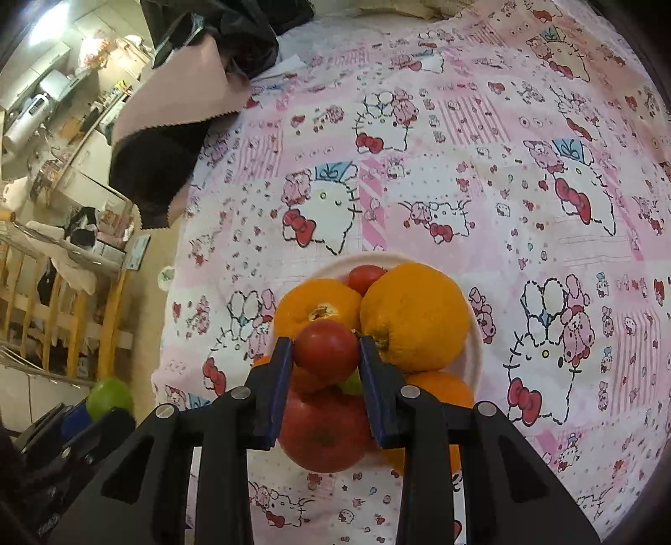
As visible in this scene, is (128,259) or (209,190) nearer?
(209,190)

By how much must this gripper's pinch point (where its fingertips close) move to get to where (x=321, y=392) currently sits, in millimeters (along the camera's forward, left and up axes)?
(33, 4, -40)

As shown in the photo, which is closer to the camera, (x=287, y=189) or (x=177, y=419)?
(x=177, y=419)

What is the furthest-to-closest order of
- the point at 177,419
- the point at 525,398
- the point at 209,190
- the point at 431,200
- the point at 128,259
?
the point at 128,259 → the point at 209,190 → the point at 431,200 → the point at 525,398 → the point at 177,419

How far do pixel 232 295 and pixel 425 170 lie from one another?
0.927ft

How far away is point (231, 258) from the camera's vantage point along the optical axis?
33.3cm

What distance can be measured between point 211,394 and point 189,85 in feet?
1.737

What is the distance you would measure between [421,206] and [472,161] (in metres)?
0.094

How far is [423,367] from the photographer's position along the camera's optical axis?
0.485 ft

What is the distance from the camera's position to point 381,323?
149mm

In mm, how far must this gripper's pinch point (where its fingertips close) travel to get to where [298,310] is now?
76

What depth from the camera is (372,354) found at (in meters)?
0.104

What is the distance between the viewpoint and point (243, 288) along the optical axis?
12.28 inches

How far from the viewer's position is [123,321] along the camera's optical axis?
1.256 meters

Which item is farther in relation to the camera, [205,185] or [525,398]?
[205,185]

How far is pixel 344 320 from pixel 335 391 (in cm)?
5.4

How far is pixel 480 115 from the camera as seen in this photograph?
0.254 m

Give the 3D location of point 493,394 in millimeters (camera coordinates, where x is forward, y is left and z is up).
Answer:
(174, -148, -102)

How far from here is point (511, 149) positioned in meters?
0.223

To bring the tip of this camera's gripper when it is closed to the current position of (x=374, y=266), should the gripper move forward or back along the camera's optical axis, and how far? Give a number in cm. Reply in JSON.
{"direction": "forward", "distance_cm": 10.4}

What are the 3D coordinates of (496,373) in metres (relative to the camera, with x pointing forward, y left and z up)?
(0.181, -0.152, -0.084)

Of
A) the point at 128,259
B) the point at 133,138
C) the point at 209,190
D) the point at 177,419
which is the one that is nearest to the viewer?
the point at 177,419

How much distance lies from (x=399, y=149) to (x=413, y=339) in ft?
0.842

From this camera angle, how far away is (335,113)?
1.154 ft

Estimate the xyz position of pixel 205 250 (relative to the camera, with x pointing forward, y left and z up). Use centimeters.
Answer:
(36.1, 18.1, 4.2)

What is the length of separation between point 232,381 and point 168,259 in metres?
1.239

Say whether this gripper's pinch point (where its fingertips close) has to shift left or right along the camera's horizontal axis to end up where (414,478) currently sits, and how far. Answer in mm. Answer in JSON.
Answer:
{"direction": "right", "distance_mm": 20}
